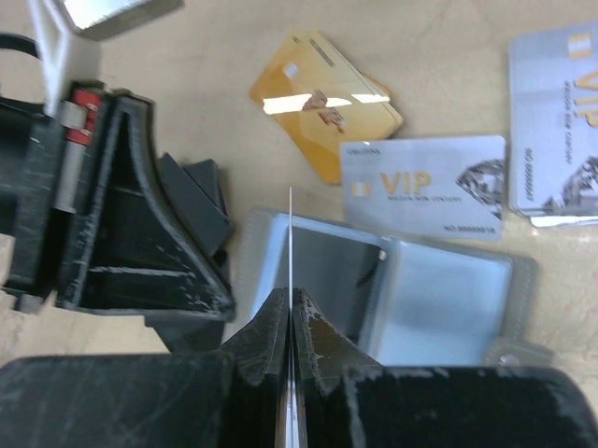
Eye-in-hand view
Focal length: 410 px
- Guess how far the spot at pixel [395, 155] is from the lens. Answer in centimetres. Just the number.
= 22.6
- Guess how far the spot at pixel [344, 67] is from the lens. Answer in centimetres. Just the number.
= 24.2
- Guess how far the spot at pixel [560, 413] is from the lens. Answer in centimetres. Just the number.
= 3.0
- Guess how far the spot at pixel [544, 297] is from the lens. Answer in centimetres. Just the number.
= 19.9
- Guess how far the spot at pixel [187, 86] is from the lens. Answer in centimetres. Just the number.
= 31.4
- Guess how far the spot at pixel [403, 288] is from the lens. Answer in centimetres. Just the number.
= 22.8
